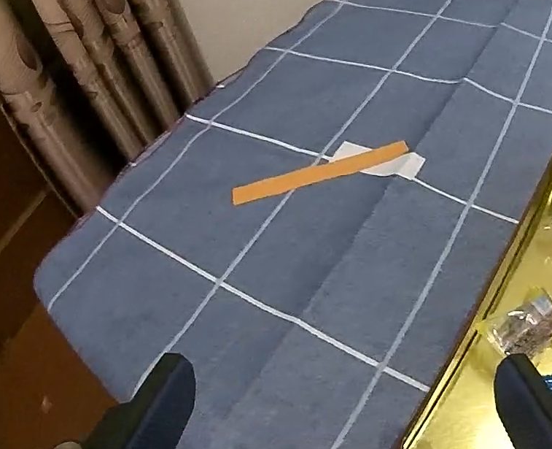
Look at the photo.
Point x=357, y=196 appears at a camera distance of 12.3 in.
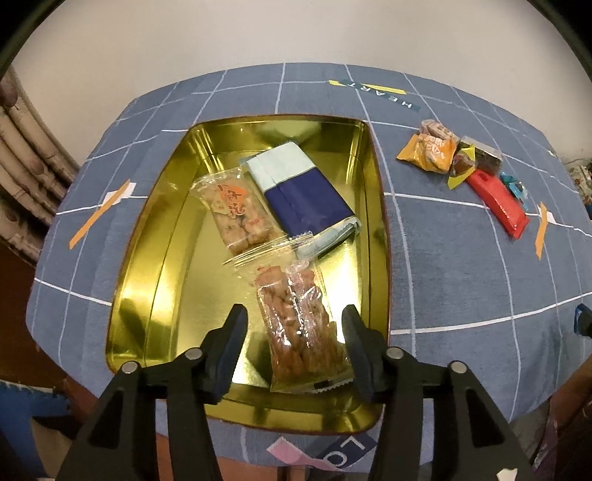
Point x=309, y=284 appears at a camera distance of 5.3 in.
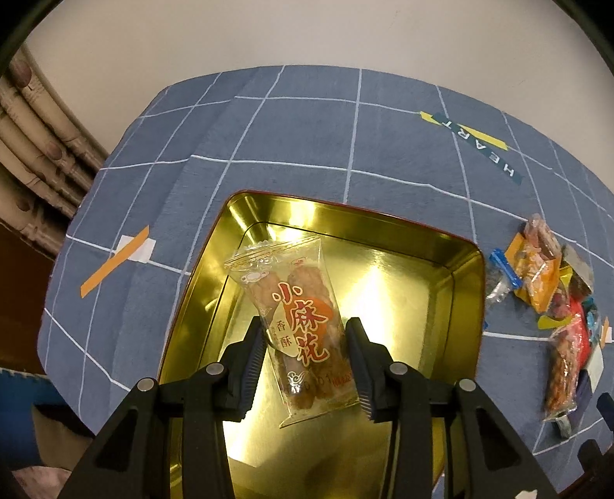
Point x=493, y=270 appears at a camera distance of 6.0 in.
